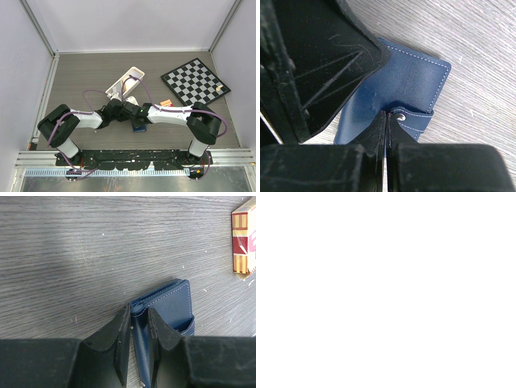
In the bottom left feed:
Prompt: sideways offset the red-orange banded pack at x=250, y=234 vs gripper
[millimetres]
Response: Right 149 millimetres.

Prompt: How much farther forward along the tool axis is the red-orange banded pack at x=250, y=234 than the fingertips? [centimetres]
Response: 12.4 centimetres.

